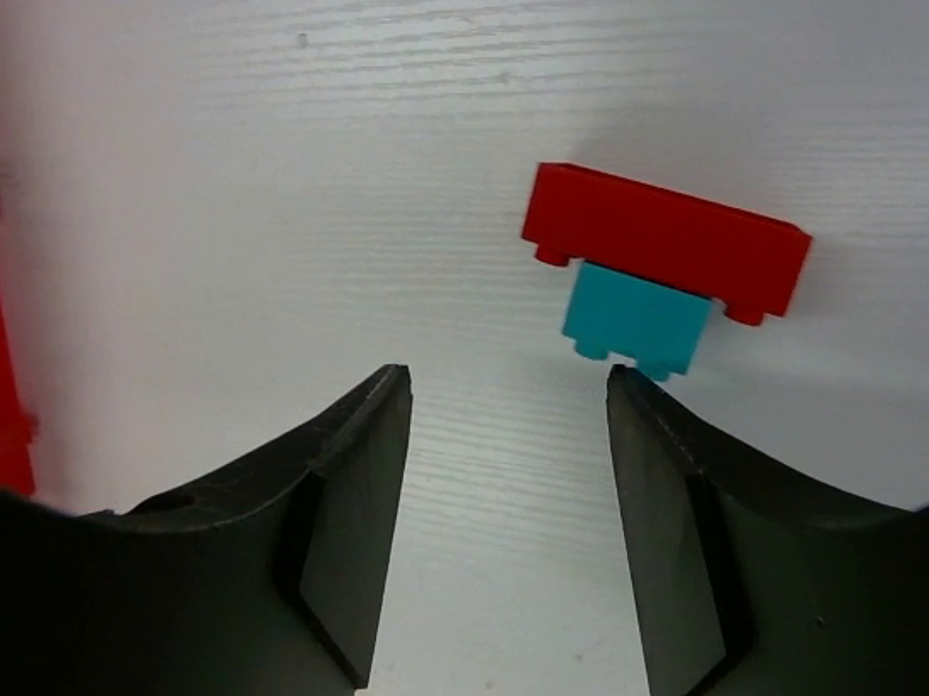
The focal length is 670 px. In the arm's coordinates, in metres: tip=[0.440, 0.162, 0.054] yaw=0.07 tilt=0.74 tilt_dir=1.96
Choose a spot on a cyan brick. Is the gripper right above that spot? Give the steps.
Cyan brick: pixel (638, 315)
Going straight down, the gripper lands at: (555, 333)
Error right in the image ≈ 0.027 m
Error up in the image ≈ 0.012 m
Image right, in the arm's axes = (cos(yaw), sin(yaw)) = (cos(0.07), sin(0.07)) = (0.998, 0.070)
Image up, in the arm's axes = (-sin(yaw), cos(yaw)) = (-0.070, 0.998)
Move = error right * image right + error up * image up = 0.027 * (0.998, 0.070) + 0.012 * (-0.070, 0.998) = (0.026, 0.014) m
New position = tip + move = (0.440, 0.162) + (0.026, 0.014) = (0.466, 0.176) m
Distance to move = sqrt(0.026^2 + 0.014^2) = 0.030 m
Lined up (within 0.02 m)? 0.030 >= 0.02, so no
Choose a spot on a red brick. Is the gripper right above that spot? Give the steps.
Red brick: pixel (665, 236)
Going straight down, the gripper lands at: (555, 333)
Error right in the image ≈ 0.032 m
Error up in the image ≈ 0.031 m
Image right, in the arm's axes = (cos(yaw), sin(yaw)) = (cos(0.07), sin(0.07)) = (0.998, 0.070)
Image up, in the arm's axes = (-sin(yaw), cos(yaw)) = (-0.070, 0.998)
Move = error right * image right + error up * image up = 0.032 * (0.998, 0.070) + 0.031 * (-0.070, 0.998) = (0.030, 0.033) m
New position = tip + move = (0.440, 0.162) + (0.030, 0.033) = (0.470, 0.195) m
Distance to move = sqrt(0.030^2 + 0.033^2) = 0.045 m
Lined up (within 0.02 m)? 0.045 >= 0.02, so no
